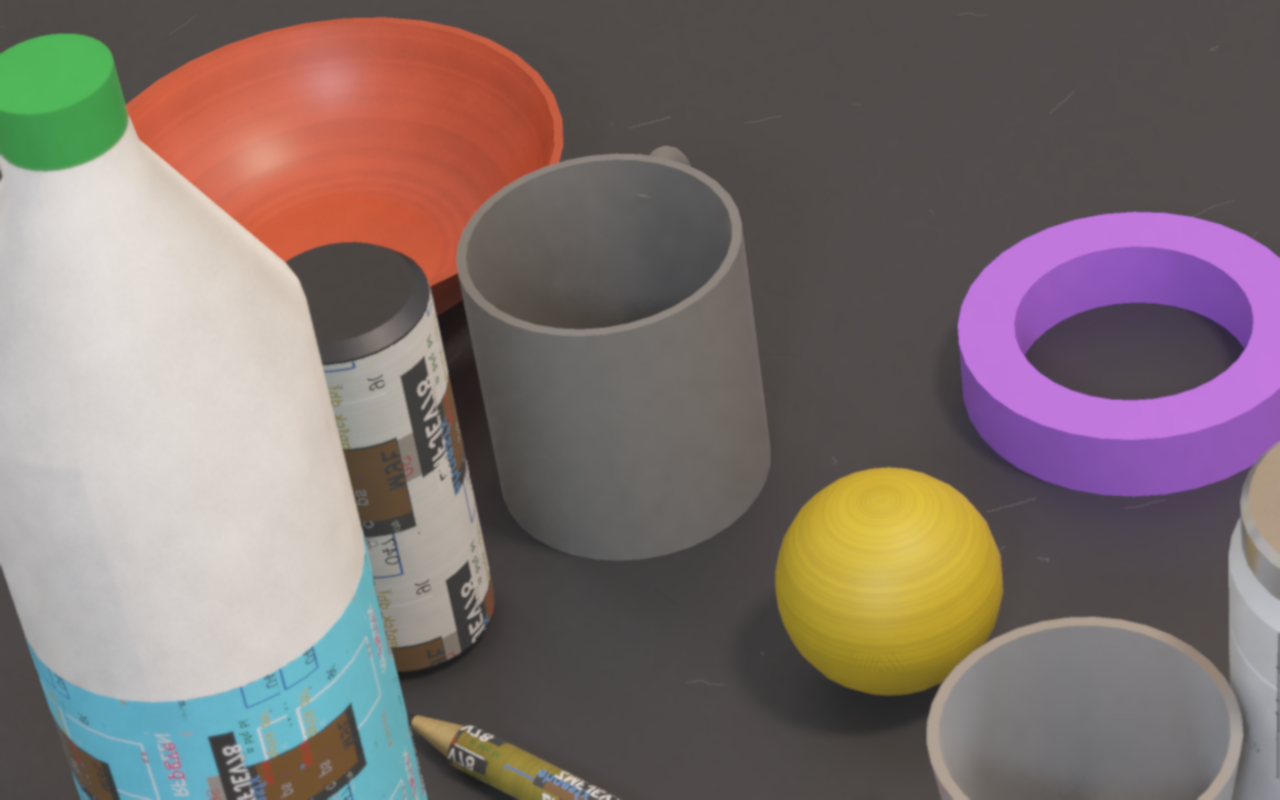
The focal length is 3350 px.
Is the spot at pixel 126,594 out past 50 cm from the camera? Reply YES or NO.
YES

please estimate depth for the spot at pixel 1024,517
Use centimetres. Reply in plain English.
The camera is separated from the spot at pixel 1024,517 by 104.6 cm.

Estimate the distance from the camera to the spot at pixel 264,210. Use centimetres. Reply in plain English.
The z-distance from the camera to the spot at pixel 264,210 is 120.4 cm.

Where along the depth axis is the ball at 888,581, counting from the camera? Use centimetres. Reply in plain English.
The ball at 888,581 lies at roughly 95.1 cm from the camera.

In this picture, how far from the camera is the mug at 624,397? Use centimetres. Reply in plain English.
The mug at 624,397 is at a depth of 100.8 cm.

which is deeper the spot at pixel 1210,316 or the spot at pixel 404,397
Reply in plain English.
Between the spot at pixel 1210,316 and the spot at pixel 404,397, the object deeper in the scene is the spot at pixel 1210,316.

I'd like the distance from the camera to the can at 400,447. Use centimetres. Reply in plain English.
From the viewpoint of this photo, the can at 400,447 is 96.5 cm away.

